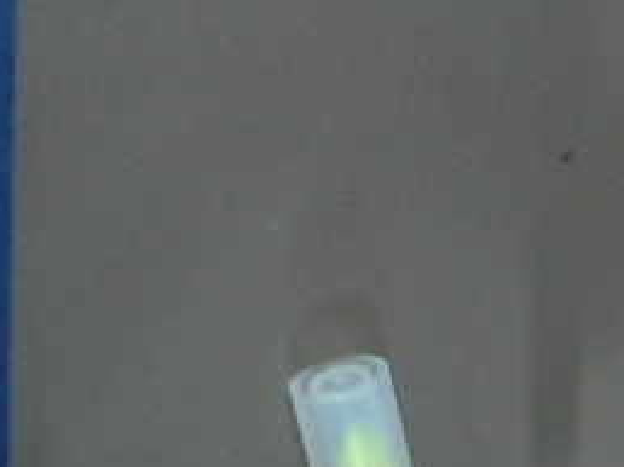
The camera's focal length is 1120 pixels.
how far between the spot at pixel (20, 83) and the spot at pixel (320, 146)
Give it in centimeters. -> Roughly 4.8 centimetres.
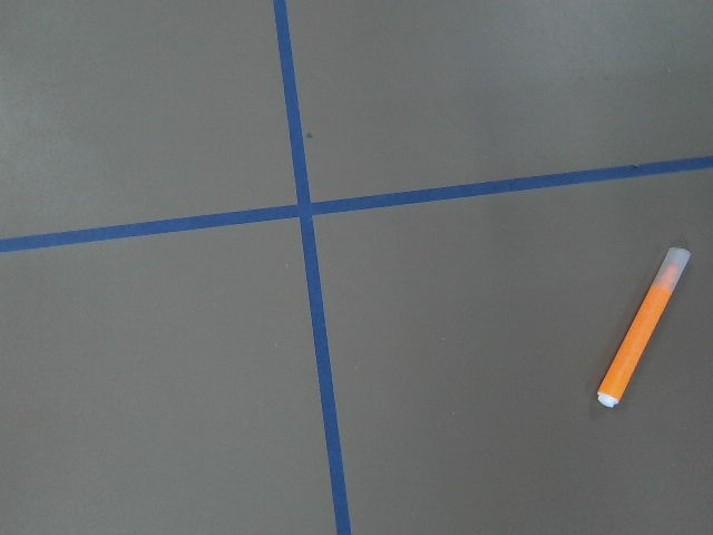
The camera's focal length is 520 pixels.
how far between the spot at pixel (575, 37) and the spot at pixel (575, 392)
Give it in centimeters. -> Roughly 29.1 centimetres.
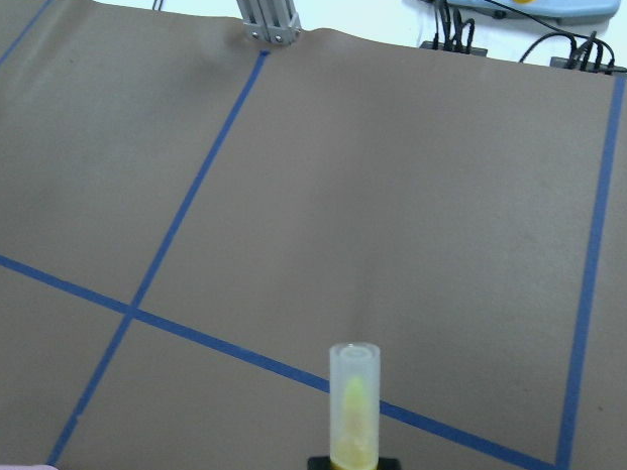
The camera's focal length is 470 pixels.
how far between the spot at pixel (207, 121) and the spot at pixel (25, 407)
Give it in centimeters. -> Roughly 35.0 centimetres.
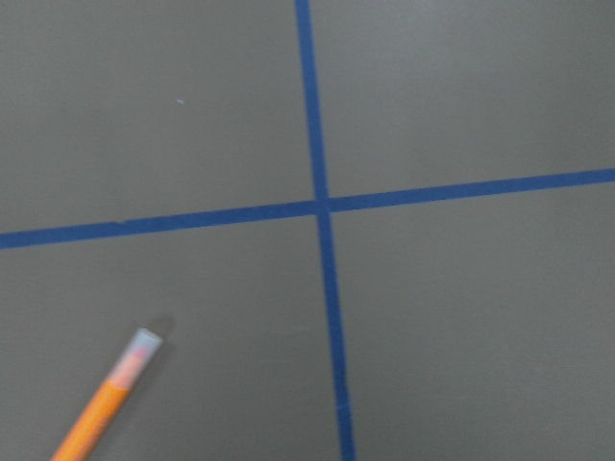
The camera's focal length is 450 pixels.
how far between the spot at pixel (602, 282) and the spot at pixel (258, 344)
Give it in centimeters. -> Roughly 25.9 centimetres.
